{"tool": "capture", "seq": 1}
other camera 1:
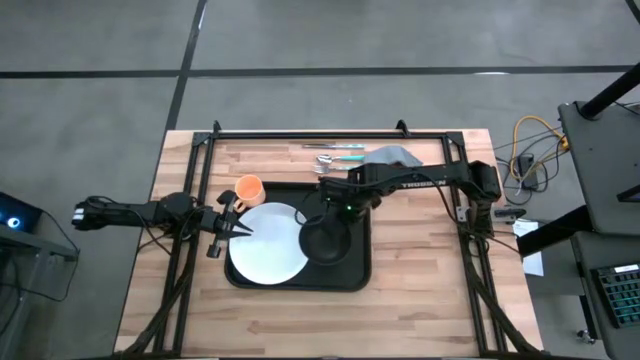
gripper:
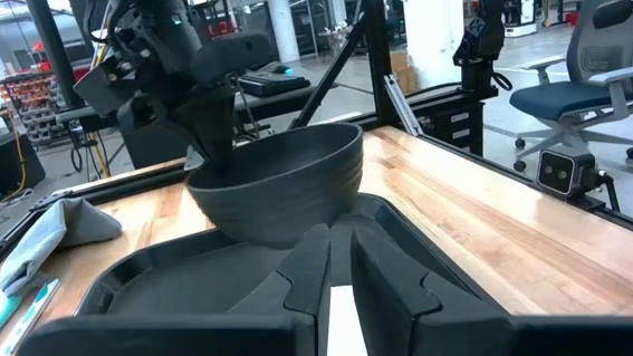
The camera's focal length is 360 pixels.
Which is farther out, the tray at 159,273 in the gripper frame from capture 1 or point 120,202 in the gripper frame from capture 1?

It would be point 120,202 in the gripper frame from capture 1.

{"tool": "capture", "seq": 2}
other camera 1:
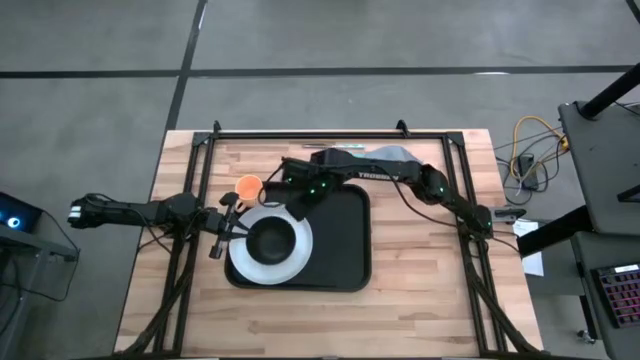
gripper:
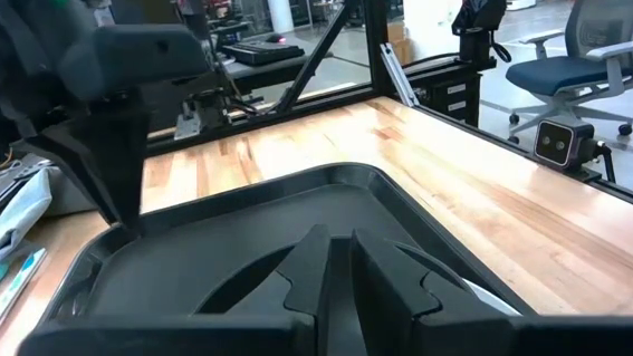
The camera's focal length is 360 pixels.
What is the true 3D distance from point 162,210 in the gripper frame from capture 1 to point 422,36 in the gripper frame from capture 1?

They're about 418.6 cm apart.

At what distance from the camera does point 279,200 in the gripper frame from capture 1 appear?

The camera is 24.5 cm from point 279,200 in the gripper frame from capture 1.

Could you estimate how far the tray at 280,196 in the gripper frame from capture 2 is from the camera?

About 46.3 cm.

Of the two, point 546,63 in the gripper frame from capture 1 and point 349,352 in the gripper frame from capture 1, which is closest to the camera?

Looks like point 349,352 in the gripper frame from capture 1.

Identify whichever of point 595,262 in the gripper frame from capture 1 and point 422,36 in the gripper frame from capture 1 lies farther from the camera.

The farther one is point 422,36 in the gripper frame from capture 1.

